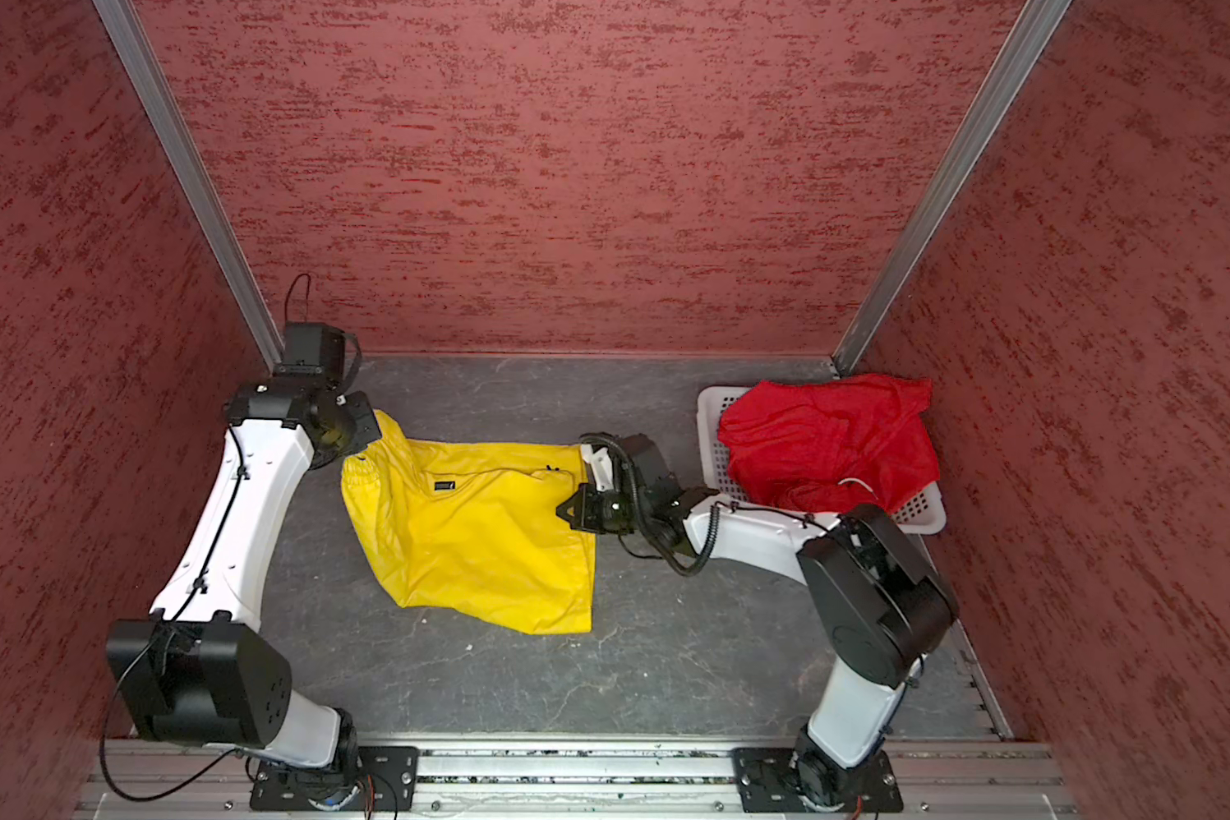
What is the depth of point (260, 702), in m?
0.43
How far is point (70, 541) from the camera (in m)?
0.72
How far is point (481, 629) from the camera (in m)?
0.88
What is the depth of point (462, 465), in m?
1.07
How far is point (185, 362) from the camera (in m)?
0.96
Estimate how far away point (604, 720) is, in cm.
80.3
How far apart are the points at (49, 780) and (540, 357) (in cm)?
97.9
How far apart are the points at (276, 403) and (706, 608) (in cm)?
68.6
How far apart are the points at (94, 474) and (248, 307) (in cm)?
47.3
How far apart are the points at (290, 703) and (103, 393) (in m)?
0.53
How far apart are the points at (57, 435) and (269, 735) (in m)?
0.49
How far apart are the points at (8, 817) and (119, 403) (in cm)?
47.8
